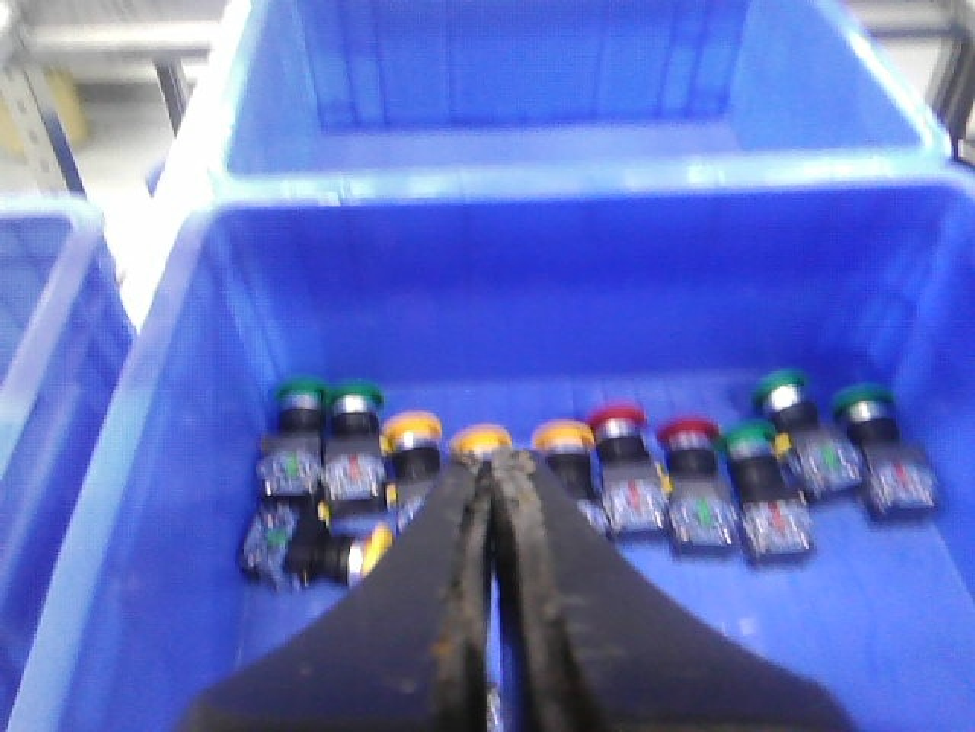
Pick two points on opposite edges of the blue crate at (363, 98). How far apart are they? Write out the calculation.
Real size ≈ 45.4 cm
Edge pixels: (195, 99), (916, 99)
Apparent size = 916 - 195 = 721 px
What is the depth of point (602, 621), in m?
0.074
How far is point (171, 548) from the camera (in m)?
0.315
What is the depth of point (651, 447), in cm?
47.4
